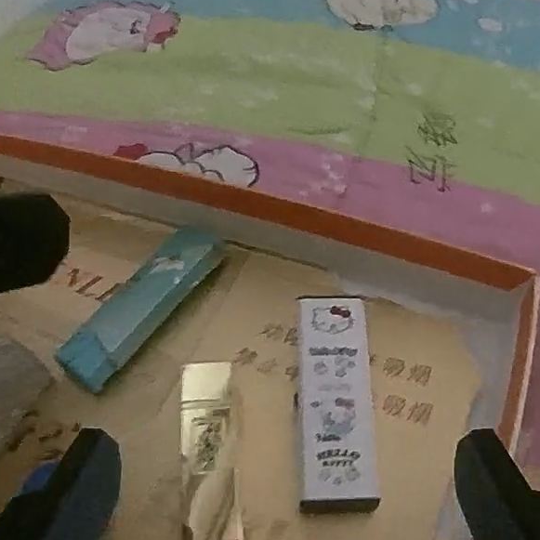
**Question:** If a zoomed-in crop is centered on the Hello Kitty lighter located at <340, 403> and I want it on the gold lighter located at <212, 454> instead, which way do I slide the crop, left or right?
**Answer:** Left.

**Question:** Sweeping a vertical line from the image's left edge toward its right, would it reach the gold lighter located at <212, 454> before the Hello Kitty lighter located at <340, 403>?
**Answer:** Yes.

